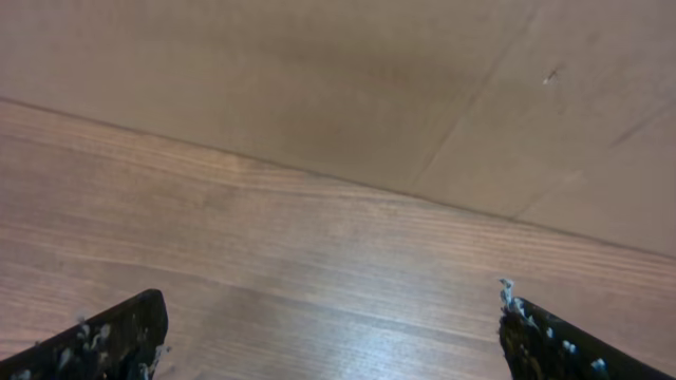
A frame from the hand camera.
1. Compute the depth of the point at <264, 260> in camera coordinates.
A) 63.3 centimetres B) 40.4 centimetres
B
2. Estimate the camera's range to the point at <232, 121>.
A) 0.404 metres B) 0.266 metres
A
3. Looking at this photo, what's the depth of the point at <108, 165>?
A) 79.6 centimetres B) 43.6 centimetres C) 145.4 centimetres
B
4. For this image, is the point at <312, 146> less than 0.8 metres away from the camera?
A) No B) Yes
B
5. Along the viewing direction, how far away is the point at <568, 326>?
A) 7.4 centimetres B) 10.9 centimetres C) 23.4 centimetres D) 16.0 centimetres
A
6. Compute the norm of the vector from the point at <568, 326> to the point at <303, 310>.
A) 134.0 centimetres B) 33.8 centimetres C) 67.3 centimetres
B
